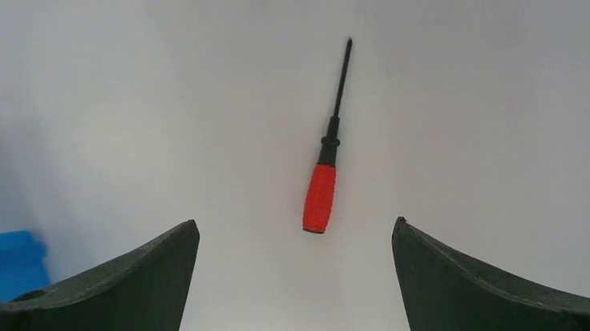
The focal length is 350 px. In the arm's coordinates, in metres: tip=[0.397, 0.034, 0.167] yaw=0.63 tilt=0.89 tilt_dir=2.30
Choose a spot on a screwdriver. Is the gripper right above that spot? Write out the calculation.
Screwdriver: pixel (319, 198)
Where the gripper would land: (316, 208)
Gap right in the image ≈ 0.003 m
Gap up in the image ≈ 0.008 m
Image right, in the arm's axes = (cos(yaw), sin(yaw)) = (cos(0.63), sin(0.63)) = (0.808, 0.589)
Image up, in the arm's axes = (-sin(yaw), cos(yaw)) = (-0.589, 0.808)
Move = gap right × image right + gap up × image up = 0.003 × (0.808, 0.589) + 0.008 × (-0.589, 0.808) = (-0.002, 0.008) m
Target = tip + move = (0.397, 0.034) + (-0.002, 0.008) = (0.395, 0.042) m
Distance to move = √((-0.002)² + 0.008²) = 0.008 m
Lined up (within 0.02 m)? 0.008 < 0.02, so yes
